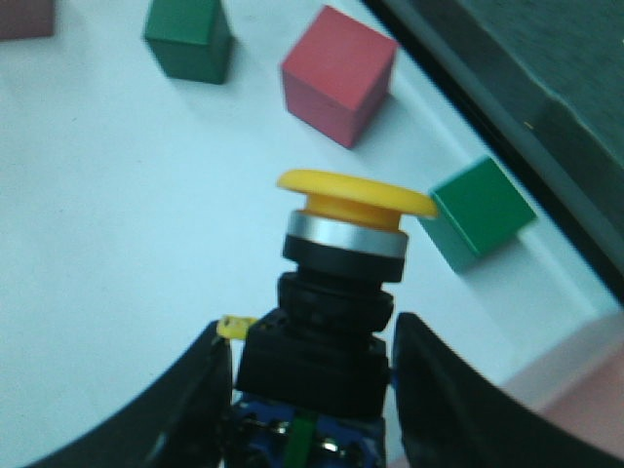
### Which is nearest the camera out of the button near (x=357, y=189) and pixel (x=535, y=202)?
button near (x=357, y=189)

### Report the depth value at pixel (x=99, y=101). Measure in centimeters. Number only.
38.2

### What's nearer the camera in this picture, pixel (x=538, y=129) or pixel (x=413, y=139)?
pixel (x=538, y=129)

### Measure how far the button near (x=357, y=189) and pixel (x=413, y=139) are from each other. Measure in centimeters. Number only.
28.5

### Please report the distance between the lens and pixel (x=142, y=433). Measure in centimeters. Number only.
7.0

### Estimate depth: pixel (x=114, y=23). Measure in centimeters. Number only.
40.3

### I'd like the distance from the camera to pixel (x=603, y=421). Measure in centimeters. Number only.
30.6

